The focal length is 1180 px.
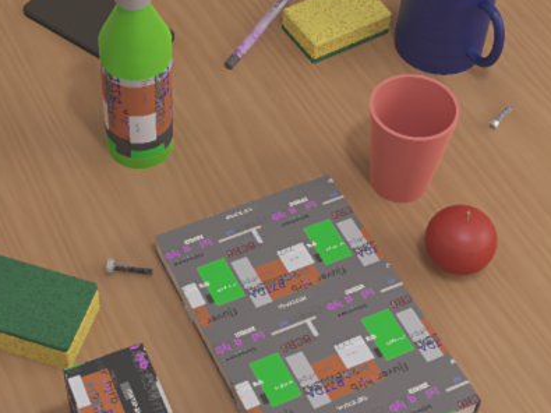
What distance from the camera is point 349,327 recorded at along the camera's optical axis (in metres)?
0.96

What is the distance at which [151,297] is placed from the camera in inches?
38.98

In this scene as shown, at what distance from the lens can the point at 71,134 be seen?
3.595 feet

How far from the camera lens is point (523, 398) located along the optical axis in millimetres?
954

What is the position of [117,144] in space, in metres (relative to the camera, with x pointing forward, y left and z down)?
(1.056, 0.141, -0.056)

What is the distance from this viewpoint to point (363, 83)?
45.52 inches

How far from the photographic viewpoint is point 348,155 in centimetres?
109.8

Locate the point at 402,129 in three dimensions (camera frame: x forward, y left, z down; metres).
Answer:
(1.070, -0.113, -0.069)

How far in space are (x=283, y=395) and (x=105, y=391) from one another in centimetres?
15.3

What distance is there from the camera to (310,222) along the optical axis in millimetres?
1021

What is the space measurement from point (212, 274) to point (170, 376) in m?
0.09

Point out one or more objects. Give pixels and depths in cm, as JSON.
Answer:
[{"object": "bottle", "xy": [137, 77], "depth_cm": 98.0}, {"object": "mug", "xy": [448, 14], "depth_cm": 110.6}]

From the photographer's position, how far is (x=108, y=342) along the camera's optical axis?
3.153 ft
